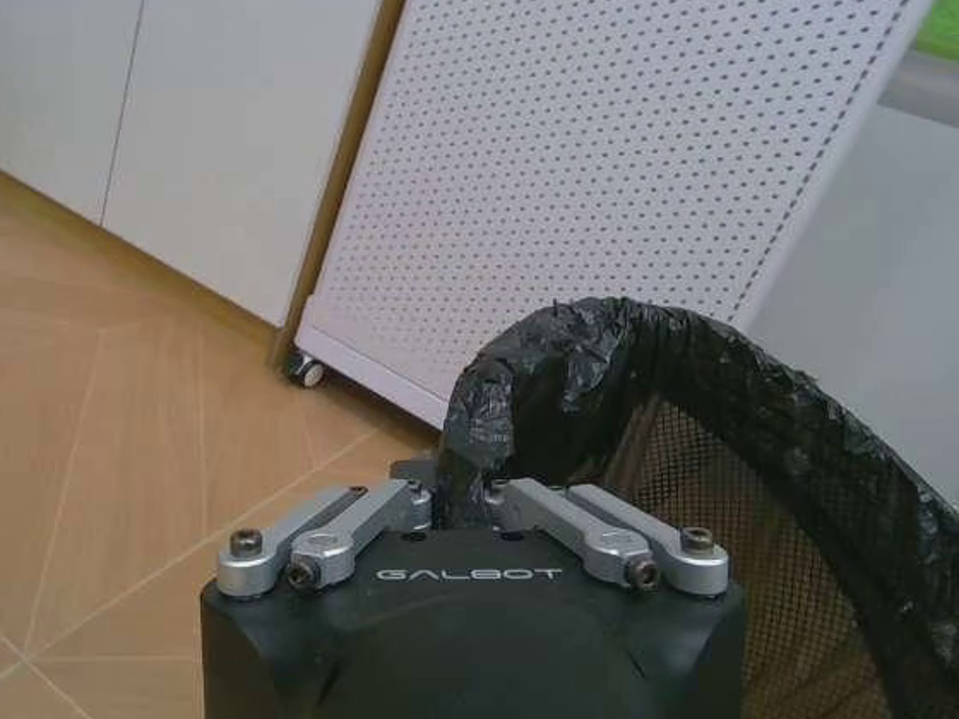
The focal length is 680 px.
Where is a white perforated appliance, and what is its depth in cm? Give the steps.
Location: (629, 84)
Edges: (388, 61), (816, 201)
Apparent span = √((816 − 388)² + (201 − 61)²) = 450 px
Physical span ≈ 54.0 cm
Distance from the camera = focal length × physical span ÷ apparent span = 680 × 54.0 ÷ 450 = 81.6 cm
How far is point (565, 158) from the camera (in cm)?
81.3
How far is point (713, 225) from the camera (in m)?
0.754
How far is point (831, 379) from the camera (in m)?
1.154
